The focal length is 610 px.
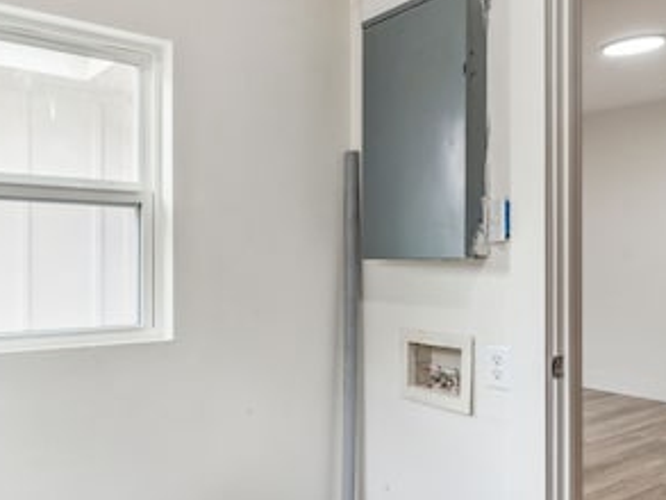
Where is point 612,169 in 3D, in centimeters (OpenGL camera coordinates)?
(247, 71, -659)

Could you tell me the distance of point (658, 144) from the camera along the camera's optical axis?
6308mm

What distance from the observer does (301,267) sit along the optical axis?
7.18ft

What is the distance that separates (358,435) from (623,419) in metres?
3.93

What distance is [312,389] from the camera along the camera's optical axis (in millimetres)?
2202

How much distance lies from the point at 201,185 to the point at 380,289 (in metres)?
0.76

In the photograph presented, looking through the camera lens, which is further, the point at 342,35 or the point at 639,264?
the point at 639,264

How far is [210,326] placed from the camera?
6.28 feet

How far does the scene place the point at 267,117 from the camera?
2.10 metres

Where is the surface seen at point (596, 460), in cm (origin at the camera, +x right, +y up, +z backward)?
(164, -139, -440)

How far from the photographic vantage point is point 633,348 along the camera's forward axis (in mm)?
6457

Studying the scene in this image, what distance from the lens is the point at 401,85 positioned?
2.08m

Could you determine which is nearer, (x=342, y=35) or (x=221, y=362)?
(x=221, y=362)

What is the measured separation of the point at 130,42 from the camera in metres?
1.80

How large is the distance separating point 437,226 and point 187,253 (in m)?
0.76

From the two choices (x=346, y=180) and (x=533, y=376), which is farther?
(x=346, y=180)

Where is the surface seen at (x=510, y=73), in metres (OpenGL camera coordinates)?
(0.47, 0.49, -1.96)

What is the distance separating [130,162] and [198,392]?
2.49 feet

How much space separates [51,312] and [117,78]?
0.76 meters

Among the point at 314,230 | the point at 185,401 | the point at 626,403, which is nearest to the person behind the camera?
the point at 185,401

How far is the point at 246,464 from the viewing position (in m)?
1.98

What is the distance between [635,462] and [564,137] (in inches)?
128

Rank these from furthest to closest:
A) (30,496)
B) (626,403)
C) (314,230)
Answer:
(626,403) > (314,230) > (30,496)
